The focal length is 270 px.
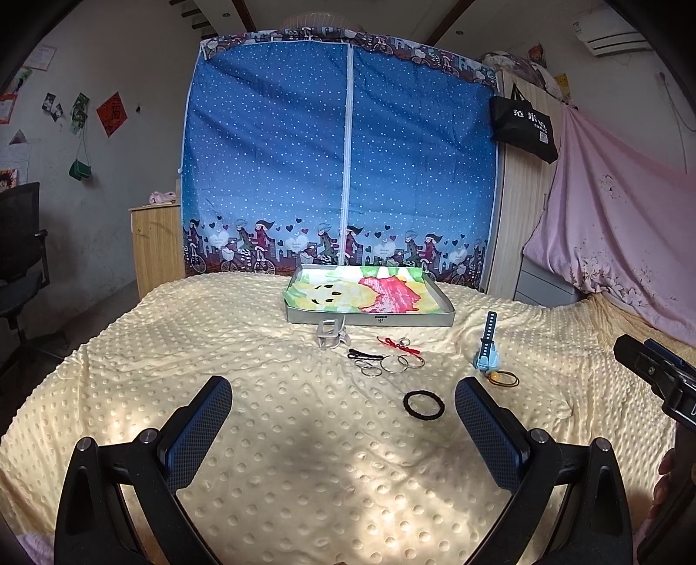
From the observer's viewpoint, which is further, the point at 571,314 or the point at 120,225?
the point at 120,225

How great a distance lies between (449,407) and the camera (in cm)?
32.8

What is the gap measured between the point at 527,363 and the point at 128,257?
2880mm

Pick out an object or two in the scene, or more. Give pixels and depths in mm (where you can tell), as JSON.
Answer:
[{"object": "yellow dotted bedspread", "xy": [244, 330], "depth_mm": 454}, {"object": "clear clip", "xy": [331, 334]}, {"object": "blue dotted fabric wardrobe", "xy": [344, 174], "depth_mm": 1050}, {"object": "blue watch", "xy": [487, 348], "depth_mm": 408}, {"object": "red cord", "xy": [398, 346]}, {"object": "wooden cabinet", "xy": [157, 248], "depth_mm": 1265}]

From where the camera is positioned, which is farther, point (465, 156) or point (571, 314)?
point (465, 156)

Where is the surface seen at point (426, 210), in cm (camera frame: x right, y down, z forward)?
(36.7, -41.5, 110.8)

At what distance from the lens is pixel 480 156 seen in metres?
1.04

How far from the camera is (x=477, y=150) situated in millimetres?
1026

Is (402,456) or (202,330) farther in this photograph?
(202,330)

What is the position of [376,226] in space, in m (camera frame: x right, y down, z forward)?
(0.139, -0.333, 1.123)

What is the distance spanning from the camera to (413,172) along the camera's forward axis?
105.3 cm

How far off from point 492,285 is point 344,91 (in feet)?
4.17

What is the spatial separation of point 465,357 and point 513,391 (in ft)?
0.39

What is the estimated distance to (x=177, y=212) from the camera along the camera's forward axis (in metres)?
1.17

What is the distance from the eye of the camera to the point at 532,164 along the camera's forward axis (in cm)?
109.4

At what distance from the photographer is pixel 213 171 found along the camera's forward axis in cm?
100.5

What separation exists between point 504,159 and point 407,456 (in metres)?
1.50

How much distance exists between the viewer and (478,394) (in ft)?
0.29
